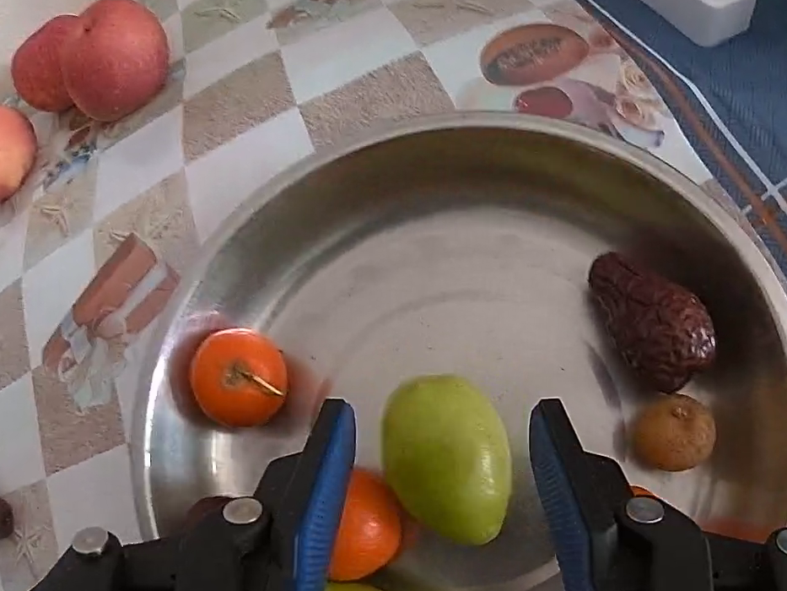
<question>Suppose a coordinate system puts the green fruit at (447, 448) at a lower x than the dark wrinkled date-like fruit at (658, 323). Toward which image side, right or left, does x increase?</question>
<answer>right</answer>
<question>If this photo were cropped to just its left half, would most of the dark wrinkled date-like fruit at (658, 323) survive the crop?</question>
<answer>no</answer>
